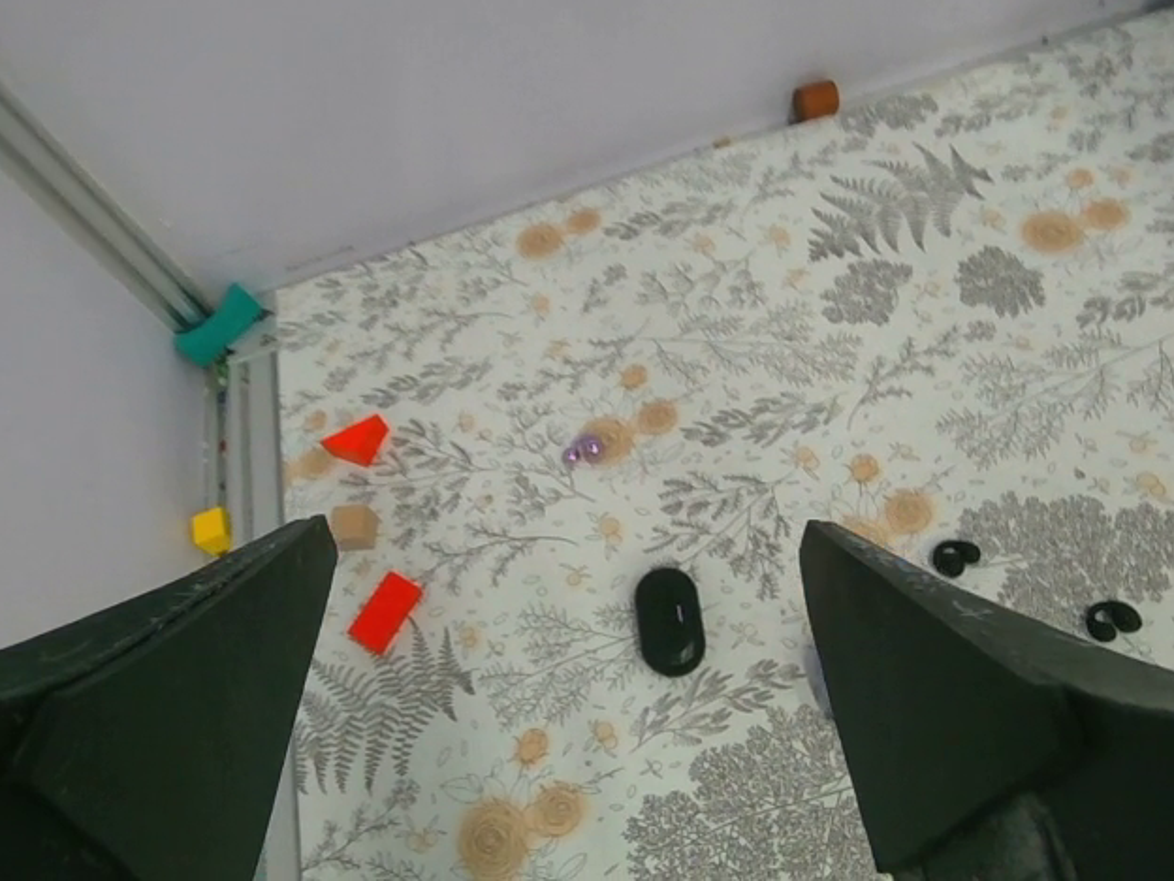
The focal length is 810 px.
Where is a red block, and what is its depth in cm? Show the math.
Location: (394, 599)
Edges: (364, 644), (406, 579)
Apparent span = √((406 − 364)² + (644 − 579)²) = 77 px
Actual span ≈ 4.9 cm
Depth = focal length × actual span ÷ apparent span = 810 × 4.9 ÷ 77 = 51.5 cm
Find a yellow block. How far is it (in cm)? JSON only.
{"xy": [211, 524], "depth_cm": 63.7}
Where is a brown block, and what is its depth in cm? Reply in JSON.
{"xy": [354, 522], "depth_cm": 55.7}
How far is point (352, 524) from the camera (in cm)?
55.7
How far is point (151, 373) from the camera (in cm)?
65.5
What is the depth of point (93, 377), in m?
0.579
